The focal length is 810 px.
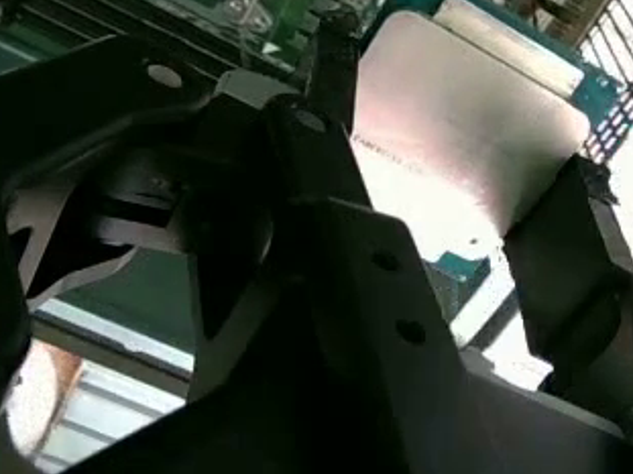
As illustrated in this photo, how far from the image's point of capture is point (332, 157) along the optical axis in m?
0.103

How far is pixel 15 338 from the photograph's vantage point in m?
0.067

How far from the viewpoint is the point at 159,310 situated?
0.294 metres

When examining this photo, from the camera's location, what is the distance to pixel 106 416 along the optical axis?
57.2 cm

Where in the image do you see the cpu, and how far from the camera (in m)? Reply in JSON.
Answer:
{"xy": [456, 110], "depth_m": 0.140}

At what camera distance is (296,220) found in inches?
3.59

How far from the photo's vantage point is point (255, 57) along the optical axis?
36.8 centimetres

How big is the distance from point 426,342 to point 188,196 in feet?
0.137

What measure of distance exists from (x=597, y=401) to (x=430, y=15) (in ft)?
0.222

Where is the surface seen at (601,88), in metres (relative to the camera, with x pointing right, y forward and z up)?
(0.050, 0.137, 0.026)

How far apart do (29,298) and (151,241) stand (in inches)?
0.65

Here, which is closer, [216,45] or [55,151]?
[55,151]

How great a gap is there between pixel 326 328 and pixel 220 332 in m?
0.025

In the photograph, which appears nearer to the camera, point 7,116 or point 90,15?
point 7,116

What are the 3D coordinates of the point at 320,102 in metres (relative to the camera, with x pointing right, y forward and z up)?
(0.001, 0.120, 0.020)

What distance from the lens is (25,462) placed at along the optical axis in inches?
2.70

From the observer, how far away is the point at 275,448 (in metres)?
0.071

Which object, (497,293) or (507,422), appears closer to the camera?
(507,422)
